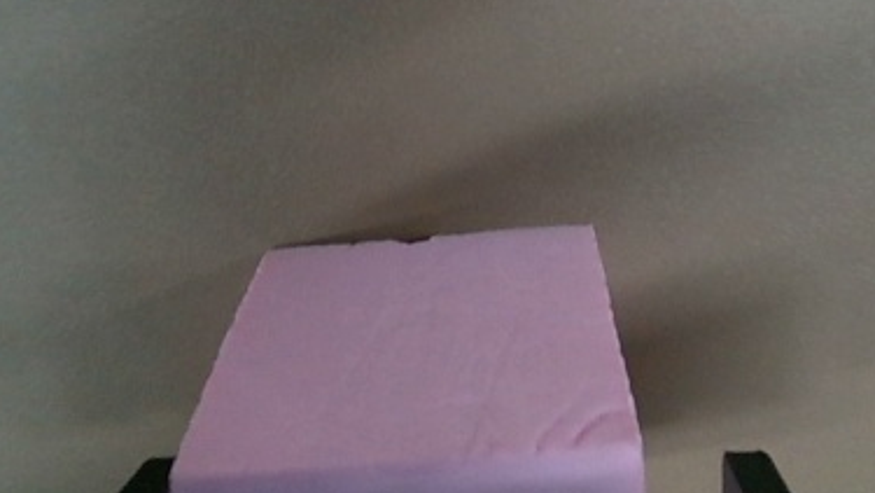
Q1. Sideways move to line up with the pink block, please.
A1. Close to 0.004m to the left.

